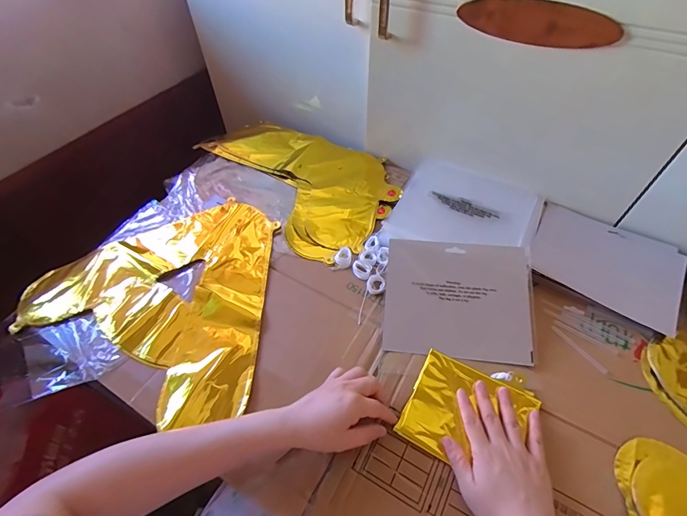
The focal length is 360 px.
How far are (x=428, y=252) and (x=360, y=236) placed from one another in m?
0.121

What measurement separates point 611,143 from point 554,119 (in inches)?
3.78

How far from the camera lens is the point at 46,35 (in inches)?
28.61

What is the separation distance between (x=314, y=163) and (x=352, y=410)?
1.594 feet

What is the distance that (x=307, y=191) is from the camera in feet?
2.179

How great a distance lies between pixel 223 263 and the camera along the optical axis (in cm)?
56.5

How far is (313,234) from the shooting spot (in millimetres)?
603

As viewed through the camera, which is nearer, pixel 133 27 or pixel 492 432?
pixel 492 432

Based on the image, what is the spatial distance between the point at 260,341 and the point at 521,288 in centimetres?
36.5

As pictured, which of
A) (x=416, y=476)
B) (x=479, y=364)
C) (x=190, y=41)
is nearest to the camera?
(x=416, y=476)

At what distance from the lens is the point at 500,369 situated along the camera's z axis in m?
0.470

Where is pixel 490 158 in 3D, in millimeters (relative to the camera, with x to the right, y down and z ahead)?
(273, -185, 678)

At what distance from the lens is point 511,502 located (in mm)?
346

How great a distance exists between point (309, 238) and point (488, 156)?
0.368 metres

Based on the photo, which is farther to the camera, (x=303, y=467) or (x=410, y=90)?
(x=410, y=90)

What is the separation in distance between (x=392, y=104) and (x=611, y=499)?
2.064ft

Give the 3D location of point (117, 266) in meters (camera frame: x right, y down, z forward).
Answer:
(-0.352, 0.013, 0.568)

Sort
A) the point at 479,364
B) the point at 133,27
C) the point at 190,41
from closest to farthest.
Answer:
the point at 479,364 < the point at 133,27 < the point at 190,41

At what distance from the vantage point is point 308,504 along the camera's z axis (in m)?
0.393

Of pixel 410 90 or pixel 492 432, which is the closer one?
pixel 492 432

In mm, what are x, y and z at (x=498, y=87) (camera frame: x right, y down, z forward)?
(264, -290, 620)

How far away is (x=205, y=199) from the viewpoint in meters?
0.665

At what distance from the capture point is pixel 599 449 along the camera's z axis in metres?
0.412
